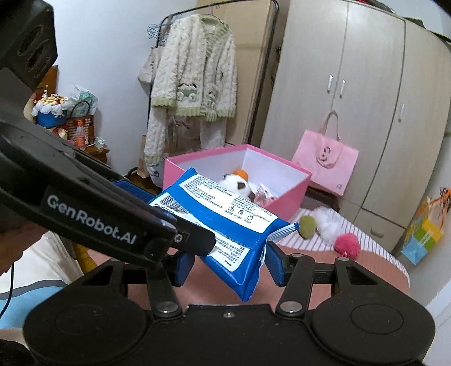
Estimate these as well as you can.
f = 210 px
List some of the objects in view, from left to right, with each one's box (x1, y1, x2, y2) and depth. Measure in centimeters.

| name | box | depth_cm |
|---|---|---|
| plastic bottle | [75, 120, 86, 150] | 97.1 |
| white knit cardigan | [151, 14, 237, 121] | 101.0 |
| pink box | [163, 145, 311, 221] | 53.1 |
| pink tote bag | [292, 110, 359, 196] | 94.6 |
| green pom-pom | [298, 215, 317, 240] | 43.0 |
| white fluffy pom-pom | [311, 206, 343, 246] | 43.2 |
| pink pom-pom | [334, 233, 361, 259] | 38.7 |

